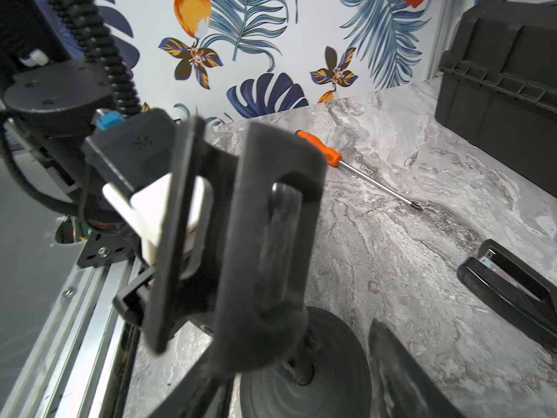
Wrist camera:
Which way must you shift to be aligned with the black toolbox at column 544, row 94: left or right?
Right.

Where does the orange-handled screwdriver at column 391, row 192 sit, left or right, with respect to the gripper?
Right.

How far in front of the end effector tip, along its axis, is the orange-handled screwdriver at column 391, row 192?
26.3 cm.

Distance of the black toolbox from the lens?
29.3 cm.

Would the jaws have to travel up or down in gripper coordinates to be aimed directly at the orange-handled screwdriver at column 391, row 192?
Down.

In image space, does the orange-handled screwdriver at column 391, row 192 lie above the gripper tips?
Yes.

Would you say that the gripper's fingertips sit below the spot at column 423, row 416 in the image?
No.

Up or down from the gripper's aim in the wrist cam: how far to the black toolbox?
Up 7.2 cm.

